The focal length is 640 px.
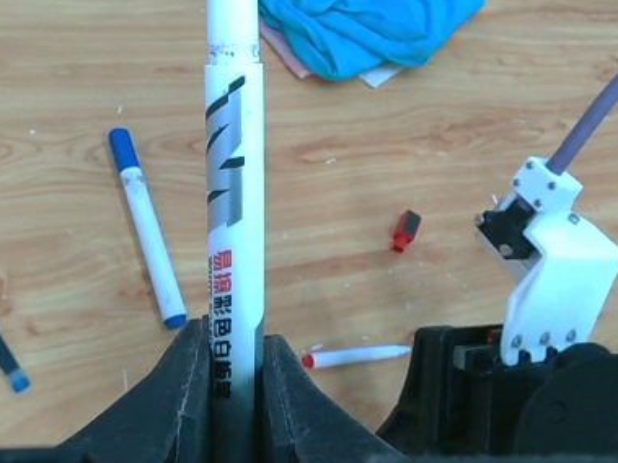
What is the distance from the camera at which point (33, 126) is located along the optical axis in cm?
42.0

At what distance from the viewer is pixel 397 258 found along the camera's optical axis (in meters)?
0.492

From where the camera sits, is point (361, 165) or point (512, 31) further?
point (512, 31)

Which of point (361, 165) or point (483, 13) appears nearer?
point (361, 165)

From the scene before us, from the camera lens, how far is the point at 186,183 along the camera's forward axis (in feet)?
1.471

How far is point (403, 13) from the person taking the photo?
56.4 centimetres

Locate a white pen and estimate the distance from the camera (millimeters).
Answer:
(232,189), 107 millimeters

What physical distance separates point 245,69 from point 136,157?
1.129 ft

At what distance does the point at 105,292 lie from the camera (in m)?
0.393

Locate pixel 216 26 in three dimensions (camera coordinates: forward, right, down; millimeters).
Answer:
(102, -15, -33)

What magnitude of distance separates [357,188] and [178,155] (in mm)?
142

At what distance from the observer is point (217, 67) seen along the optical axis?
10.3 cm

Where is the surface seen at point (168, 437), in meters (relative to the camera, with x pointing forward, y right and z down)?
(0.080, -0.018, 0.027)

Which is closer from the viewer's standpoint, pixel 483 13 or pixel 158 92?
pixel 158 92

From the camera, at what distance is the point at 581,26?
0.714m

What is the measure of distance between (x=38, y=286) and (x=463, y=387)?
0.835 feet

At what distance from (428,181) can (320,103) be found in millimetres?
109

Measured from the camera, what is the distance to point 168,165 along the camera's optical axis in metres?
0.449
